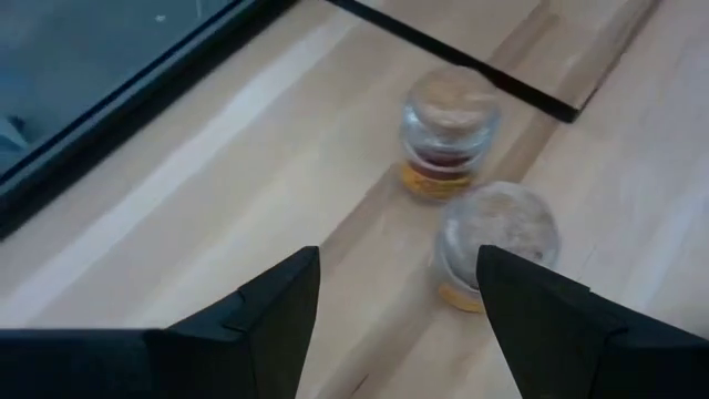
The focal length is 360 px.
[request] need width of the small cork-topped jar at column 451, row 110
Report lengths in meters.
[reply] Around 0.038 m
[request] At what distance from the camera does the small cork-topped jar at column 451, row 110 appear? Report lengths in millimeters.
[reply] Around 135 mm
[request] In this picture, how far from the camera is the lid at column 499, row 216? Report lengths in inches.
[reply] Around 4.6 in
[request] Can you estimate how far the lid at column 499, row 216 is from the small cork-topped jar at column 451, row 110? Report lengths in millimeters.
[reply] Around 45 mm
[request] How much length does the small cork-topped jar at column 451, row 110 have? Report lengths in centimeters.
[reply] Around 6.2 cm
